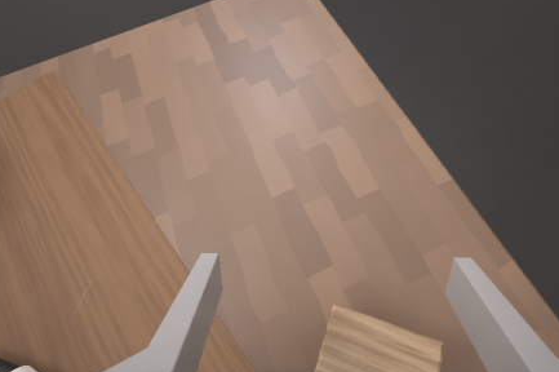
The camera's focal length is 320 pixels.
would 10 cm of forward travel leave the gripper short of pixel (x=114, y=264)
(yes/no) -> no
Give the up/down error between the gripper's forward axis and the block @ (x=373, y=370), measured in the wrist camera view. Round it. -> 4 cm down
Measure how far pixel (x=100, y=293) is from the gripper's fingertips. Round it. -> 13 cm
